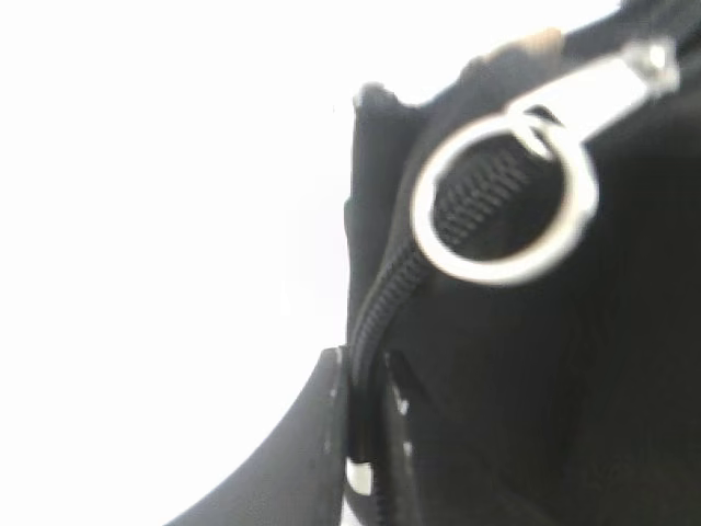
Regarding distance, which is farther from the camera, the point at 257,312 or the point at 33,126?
the point at 33,126

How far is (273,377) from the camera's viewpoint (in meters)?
0.226

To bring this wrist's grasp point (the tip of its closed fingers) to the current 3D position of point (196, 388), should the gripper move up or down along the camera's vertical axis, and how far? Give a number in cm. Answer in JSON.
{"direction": "down", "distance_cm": 2.8}

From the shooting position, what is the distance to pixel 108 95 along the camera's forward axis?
1.221ft

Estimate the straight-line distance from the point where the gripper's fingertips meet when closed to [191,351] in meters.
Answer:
0.140

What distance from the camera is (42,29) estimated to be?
0.323 metres

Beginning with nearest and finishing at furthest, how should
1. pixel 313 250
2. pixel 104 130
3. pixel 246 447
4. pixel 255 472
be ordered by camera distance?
pixel 255 472 < pixel 246 447 < pixel 313 250 < pixel 104 130

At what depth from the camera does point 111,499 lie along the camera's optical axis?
193mm

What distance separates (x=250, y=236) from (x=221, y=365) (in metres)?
0.083

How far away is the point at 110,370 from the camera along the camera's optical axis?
0.766 ft

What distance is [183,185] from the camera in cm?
33.0

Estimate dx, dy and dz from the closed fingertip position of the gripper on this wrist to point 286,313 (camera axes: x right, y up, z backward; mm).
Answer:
(-32, -1, -130)

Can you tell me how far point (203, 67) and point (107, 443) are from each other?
30.4 cm

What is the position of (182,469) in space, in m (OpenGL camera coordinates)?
(-0.062, -0.083, -0.200)

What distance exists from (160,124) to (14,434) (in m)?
0.235

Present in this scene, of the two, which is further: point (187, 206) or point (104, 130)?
point (104, 130)

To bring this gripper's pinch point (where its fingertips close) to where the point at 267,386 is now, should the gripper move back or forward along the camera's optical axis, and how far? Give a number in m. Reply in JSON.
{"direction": "forward", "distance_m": 0.103}

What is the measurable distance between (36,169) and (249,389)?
233 millimetres

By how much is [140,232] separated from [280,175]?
0.088 meters

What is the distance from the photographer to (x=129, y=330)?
250 millimetres

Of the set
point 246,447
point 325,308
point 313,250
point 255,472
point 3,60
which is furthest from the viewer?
point 3,60

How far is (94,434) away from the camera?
212mm

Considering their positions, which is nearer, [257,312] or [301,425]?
[301,425]

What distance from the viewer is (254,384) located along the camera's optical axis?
0.224 m

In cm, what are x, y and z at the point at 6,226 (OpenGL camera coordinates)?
(-19.7, 1.0, -31.1)

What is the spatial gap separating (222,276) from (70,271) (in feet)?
0.265

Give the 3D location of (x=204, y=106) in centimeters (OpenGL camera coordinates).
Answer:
(-10.8, 10.2, -40.0)
